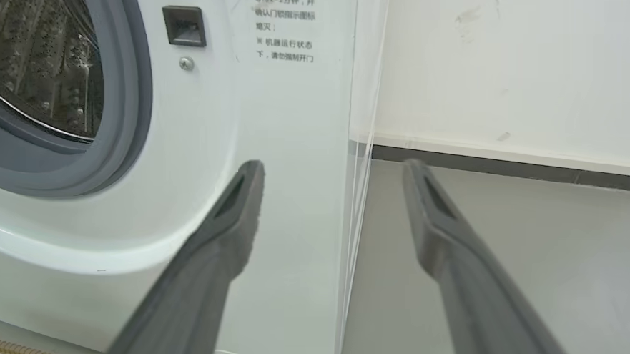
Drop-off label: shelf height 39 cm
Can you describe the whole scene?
A white front-loading washing machine with its round opening partly visible stands on the left, with some Chinese text printed on its front. To the right are a plain grey floor and a pale wall with a few marks and a dark strip along its base. Two blurry grey gripper fingers reach in from the bottom of the view.
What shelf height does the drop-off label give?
39 cm
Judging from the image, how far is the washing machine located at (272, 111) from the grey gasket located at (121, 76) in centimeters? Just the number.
11.0
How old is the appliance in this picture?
I can't tell its age from the photo.
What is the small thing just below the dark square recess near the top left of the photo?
It is a small, round metal screw.
